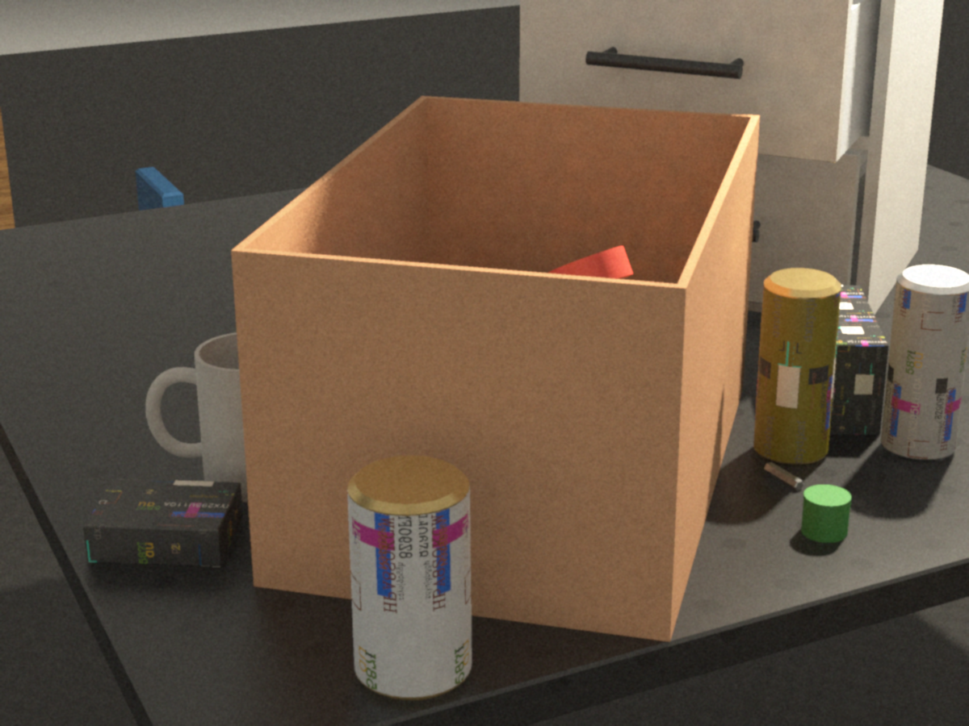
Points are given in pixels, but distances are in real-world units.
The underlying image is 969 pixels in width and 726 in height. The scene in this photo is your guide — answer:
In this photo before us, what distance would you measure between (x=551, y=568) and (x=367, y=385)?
0.15 metres

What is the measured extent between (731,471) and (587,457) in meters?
0.26

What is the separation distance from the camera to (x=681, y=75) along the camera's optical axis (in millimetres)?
1311

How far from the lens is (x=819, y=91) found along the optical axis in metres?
1.27

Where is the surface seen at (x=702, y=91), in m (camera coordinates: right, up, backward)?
(0.173, 0.216, -1.308)

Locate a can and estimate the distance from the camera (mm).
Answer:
(410, 576), 874 mm

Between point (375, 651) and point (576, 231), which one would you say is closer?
point (375, 651)

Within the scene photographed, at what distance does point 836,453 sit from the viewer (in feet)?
3.91

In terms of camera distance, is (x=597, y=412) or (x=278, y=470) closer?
(x=597, y=412)

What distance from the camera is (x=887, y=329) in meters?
1.42

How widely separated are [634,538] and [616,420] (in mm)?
74

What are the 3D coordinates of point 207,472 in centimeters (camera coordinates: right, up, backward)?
(-19.1, -7.5, -113.6)

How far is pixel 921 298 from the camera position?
1.13 meters

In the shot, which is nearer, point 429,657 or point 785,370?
point 429,657

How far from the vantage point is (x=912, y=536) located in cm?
107.9

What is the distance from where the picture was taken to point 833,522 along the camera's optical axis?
3.496ft

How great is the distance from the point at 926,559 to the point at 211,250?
32.45 inches

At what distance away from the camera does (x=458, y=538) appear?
88.1cm
